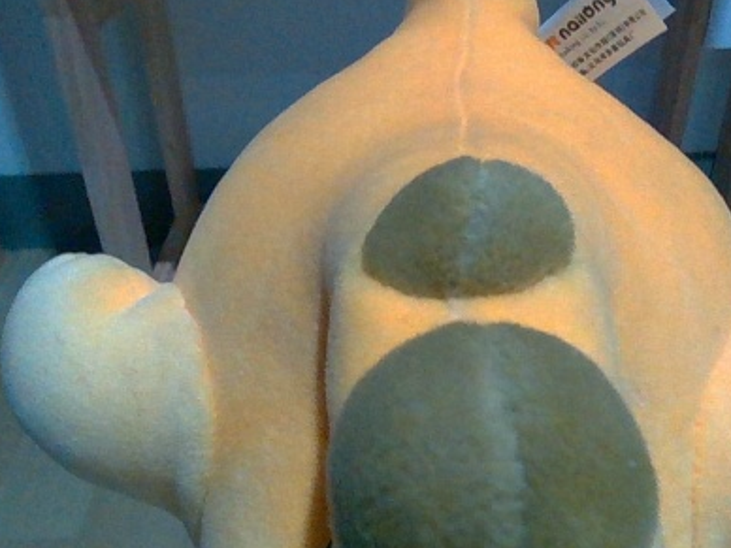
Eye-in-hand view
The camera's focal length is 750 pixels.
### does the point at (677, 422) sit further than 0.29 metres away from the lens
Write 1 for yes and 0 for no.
0

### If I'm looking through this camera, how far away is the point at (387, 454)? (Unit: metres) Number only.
0.062

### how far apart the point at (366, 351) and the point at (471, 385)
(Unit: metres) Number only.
0.013

